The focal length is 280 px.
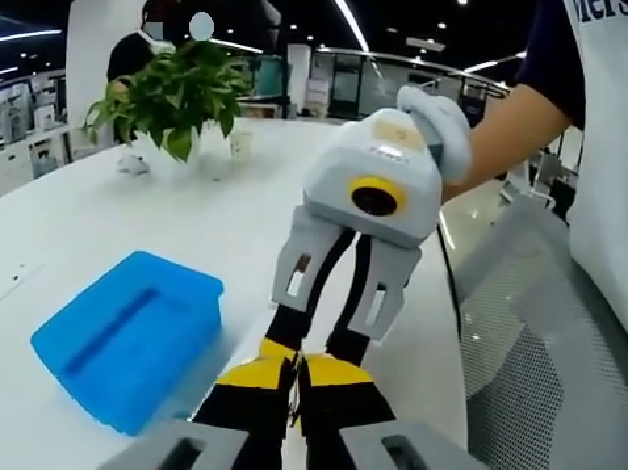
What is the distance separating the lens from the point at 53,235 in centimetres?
34.2

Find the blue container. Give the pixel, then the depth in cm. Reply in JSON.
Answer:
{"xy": [129, 335], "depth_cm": 22.3}

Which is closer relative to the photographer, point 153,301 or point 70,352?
point 70,352

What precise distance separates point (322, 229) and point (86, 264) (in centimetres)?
35.9

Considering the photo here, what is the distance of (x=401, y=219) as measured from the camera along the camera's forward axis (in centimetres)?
13.8

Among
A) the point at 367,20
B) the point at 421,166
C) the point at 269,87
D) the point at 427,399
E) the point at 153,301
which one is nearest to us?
the point at 421,166

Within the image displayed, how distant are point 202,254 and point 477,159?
1.178 feet

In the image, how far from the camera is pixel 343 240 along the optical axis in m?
0.18

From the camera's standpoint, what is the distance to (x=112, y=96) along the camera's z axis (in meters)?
0.45

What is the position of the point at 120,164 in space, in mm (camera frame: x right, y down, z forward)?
(-558, -205, 645)

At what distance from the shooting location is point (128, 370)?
0.19 m

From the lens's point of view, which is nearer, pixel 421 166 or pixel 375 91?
pixel 421 166

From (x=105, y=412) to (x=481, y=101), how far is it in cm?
688.0

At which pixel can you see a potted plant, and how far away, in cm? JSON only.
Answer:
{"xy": [175, 92], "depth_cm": 44.2}

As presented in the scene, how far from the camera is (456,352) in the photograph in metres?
0.26

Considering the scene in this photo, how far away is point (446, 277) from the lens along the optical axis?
0.38 metres

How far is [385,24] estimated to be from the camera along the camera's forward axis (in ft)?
13.57

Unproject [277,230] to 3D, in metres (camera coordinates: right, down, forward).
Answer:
(-0.058, -0.007, 0.446)

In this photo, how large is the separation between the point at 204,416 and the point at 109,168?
899mm
